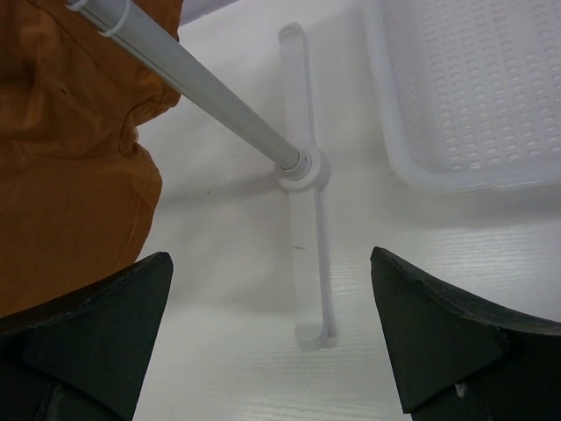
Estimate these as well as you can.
I need the approach-axis distance from the fingertips to the cloth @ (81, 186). I need it in cm. Leave out the unit.
9.7

does the gripper need to shift left to line up with the cloth
Yes

